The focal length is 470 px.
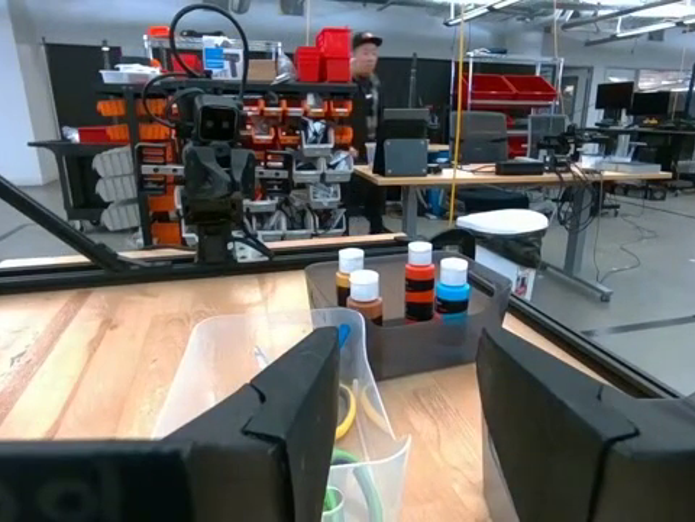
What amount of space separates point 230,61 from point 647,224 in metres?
4.14

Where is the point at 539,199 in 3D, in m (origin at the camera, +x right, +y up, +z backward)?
(1.526, 0.489, -3.648)

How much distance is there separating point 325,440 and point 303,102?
231.3 centimetres

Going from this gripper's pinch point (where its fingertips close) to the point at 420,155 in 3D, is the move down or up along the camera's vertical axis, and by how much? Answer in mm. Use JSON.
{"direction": "up", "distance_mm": 558}

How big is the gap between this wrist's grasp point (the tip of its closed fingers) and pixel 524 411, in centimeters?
3.5

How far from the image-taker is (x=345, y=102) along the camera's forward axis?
227.6 centimetres

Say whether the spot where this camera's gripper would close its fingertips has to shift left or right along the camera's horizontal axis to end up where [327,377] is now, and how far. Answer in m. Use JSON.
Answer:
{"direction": "left", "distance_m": 0.018}

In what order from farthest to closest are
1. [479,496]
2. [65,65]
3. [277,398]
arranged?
[65,65], [479,496], [277,398]

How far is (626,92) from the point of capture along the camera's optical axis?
4390 millimetres

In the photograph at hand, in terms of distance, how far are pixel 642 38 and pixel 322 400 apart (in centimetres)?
624.5

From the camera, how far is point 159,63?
2.62 m

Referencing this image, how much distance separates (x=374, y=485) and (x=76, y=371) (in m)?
0.35

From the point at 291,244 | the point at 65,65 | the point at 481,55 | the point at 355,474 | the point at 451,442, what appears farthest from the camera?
the point at 481,55

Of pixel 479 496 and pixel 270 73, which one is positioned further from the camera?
pixel 270 73

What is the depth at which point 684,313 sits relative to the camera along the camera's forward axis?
252.6cm

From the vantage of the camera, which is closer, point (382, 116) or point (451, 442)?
point (451, 442)

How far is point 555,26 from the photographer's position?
15.859ft

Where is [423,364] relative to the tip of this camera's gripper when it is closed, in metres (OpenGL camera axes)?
(0.060, -0.082, -0.342)

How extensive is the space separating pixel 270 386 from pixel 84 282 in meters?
0.72

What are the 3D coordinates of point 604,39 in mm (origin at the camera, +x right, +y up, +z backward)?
(2735, 2350, -4831)

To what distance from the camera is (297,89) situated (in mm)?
2201

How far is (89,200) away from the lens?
3.54 metres

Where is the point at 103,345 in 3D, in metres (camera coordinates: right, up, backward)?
(-0.271, -0.094, -0.523)

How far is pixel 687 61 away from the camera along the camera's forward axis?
490.5 cm

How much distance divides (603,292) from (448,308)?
8.927ft

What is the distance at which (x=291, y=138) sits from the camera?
228.1cm

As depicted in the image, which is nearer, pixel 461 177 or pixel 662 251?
pixel 461 177
